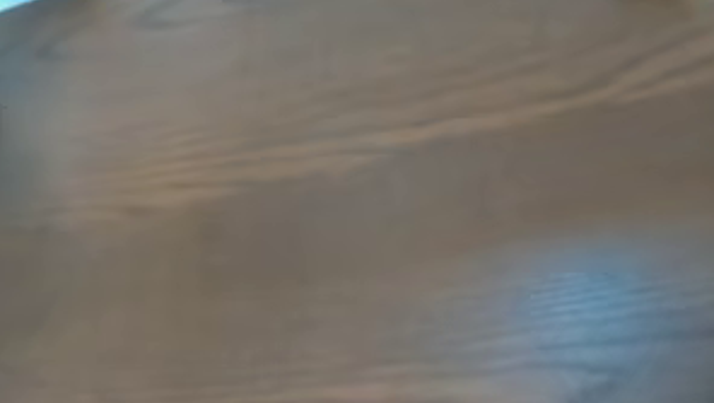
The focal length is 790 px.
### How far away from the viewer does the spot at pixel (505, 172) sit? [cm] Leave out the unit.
46.5

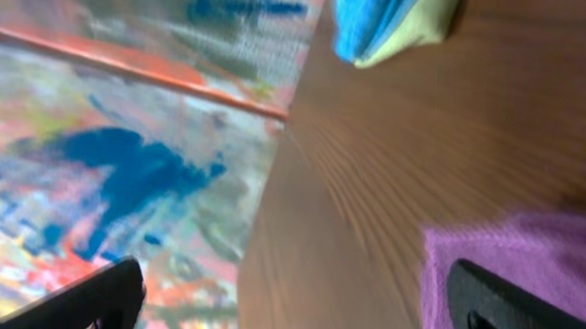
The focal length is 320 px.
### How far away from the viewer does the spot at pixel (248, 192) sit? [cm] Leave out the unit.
106.8

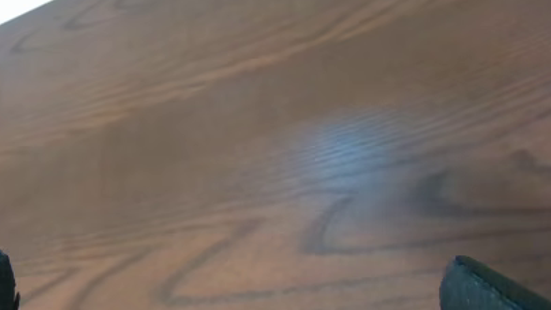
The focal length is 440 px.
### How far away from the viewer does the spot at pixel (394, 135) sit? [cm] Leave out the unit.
39.8

